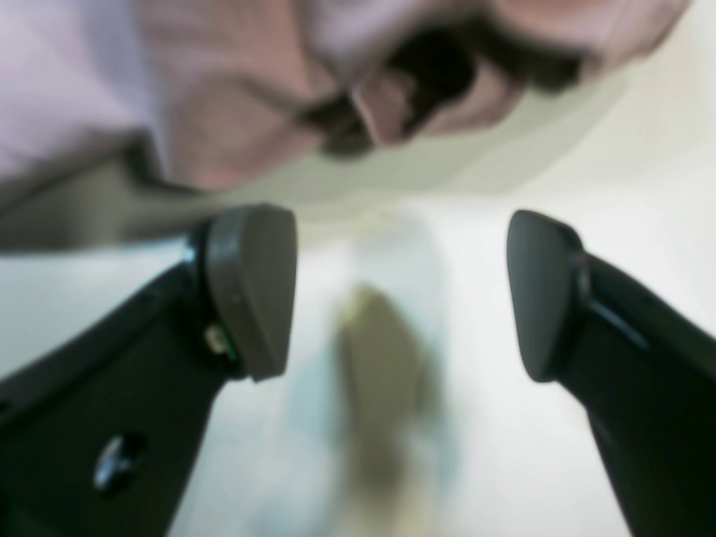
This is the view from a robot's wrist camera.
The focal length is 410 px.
i need the depth for the point at (42, 195)
(Unit: inches) Format: JSON
Answer:
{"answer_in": 5.8}
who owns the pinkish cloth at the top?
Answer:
Can't tell from the photo
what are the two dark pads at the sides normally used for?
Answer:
They're gripper fingers, normally used for grasping and holding objects.
please estimate depth for the point at (471, 162)
(Unit: inches) Format: JSON
Answer:
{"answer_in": 5.6}
how far away is the spot at (706, 186) from the camera in this shot
(Unit: inches) Format: JSON
Answer:
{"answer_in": 5.4}
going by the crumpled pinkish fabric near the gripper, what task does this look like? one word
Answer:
Folding
